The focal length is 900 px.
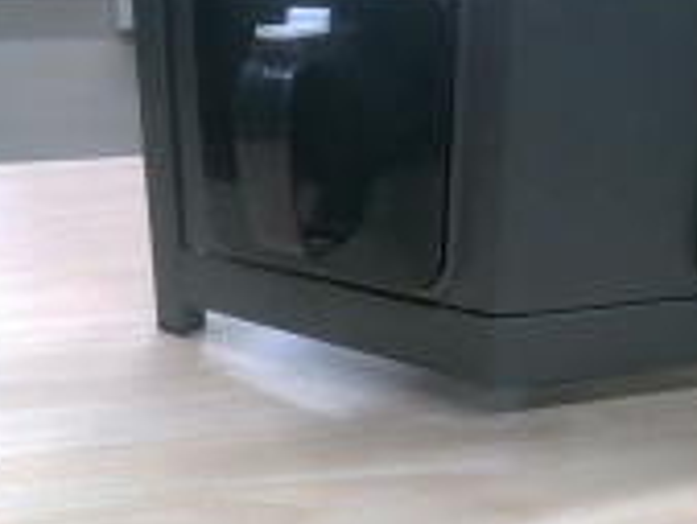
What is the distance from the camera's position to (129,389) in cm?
24.5

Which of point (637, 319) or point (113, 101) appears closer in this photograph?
point (637, 319)

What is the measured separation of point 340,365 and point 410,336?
0.038m

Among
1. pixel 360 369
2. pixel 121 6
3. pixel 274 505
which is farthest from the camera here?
pixel 121 6

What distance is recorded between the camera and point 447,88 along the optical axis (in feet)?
0.662

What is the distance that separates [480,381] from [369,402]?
0.108ft

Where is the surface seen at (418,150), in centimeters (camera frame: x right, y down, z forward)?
(1.6, -2.6, 21.0)

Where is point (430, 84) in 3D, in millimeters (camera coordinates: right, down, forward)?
(19, -41, 203)

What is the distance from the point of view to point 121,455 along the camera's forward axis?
8.43 inches

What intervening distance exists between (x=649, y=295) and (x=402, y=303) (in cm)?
6.2

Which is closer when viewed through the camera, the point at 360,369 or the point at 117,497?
the point at 117,497

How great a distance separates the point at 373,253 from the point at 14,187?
0.883 feet

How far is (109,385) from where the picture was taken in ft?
0.807

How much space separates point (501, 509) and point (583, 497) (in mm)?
20

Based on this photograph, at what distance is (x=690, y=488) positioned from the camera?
209 millimetres

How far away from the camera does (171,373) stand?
0.254 meters

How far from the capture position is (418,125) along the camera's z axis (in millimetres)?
208

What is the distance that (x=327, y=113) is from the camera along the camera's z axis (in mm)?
210

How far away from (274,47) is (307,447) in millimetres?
96

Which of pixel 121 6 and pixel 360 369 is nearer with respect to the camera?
pixel 360 369

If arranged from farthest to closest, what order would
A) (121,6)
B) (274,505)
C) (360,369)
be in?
(121,6) → (360,369) → (274,505)

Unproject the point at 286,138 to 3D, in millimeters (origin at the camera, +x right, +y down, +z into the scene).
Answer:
(-14, -28, 199)

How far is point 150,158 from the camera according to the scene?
0.259 meters
